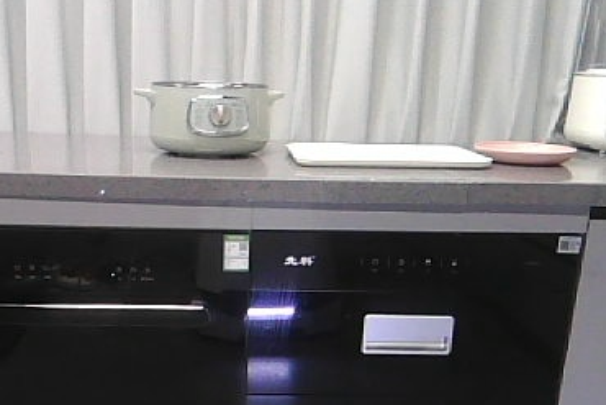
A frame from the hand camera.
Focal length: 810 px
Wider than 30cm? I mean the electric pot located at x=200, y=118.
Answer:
Nope
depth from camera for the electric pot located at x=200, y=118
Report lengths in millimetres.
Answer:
1539mm
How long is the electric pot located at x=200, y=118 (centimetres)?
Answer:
23.2cm
